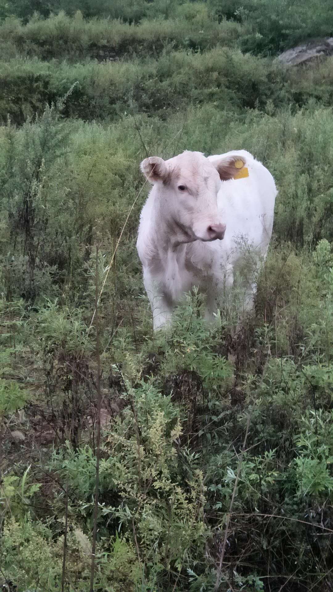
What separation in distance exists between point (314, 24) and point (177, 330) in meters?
17.6

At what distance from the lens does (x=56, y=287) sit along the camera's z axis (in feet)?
15.7

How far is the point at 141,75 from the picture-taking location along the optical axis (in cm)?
1509

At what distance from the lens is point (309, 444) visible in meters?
2.43

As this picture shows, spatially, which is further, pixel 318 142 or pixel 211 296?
pixel 318 142

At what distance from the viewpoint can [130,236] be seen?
20.4ft

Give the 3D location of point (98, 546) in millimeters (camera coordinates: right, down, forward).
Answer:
(-273, 1006, 2221)

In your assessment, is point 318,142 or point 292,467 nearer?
point 292,467

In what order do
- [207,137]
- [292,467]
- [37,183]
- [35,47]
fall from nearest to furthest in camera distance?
[292,467]
[37,183]
[207,137]
[35,47]

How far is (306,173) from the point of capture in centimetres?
736

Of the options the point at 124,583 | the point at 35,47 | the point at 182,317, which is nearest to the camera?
the point at 124,583

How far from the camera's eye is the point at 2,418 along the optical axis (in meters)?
3.05

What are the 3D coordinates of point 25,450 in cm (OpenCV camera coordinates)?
(-77, 84, 301)

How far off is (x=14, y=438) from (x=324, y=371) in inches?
67.2

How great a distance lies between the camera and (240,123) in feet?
37.1

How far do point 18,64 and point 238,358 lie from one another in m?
13.7

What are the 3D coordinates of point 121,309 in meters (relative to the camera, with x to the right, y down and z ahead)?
(-0.37, 0.11, 4.50)

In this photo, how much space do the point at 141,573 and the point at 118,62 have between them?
1719 cm

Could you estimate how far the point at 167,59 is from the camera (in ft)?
53.9

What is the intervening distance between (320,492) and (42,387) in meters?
2.01

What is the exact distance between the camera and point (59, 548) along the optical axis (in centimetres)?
217

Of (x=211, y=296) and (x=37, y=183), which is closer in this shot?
(x=211, y=296)

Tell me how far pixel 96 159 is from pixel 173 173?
9.92ft
